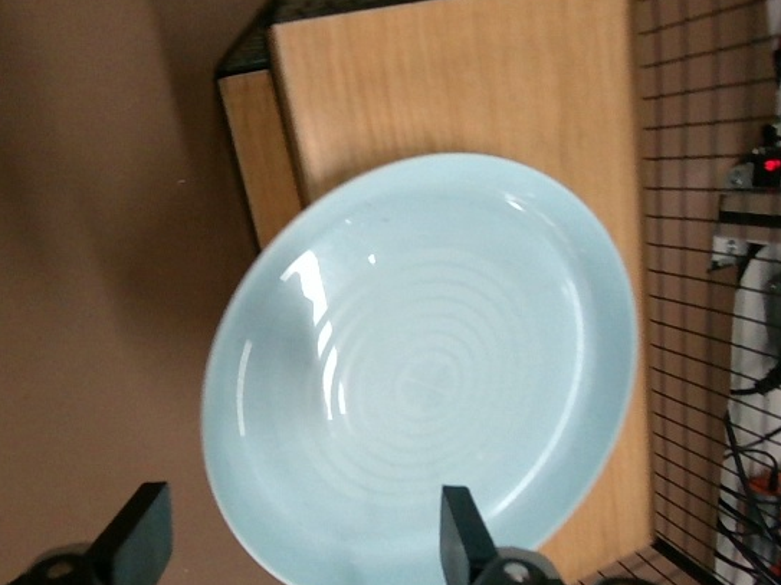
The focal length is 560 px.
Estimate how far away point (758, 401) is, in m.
0.557
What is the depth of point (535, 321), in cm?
23.2
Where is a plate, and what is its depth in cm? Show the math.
Position in the image: (430, 375)
Edges: (213, 493), (622, 263)
Size in pixels = √((622 - 213)² + (493 - 263)²) = 469 px
Actual size ≈ 17.5 cm
Distance = focal length × actual size / size in pixels = 560 × 17.5 / 469 = 20.9 cm
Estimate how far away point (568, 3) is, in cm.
20.0
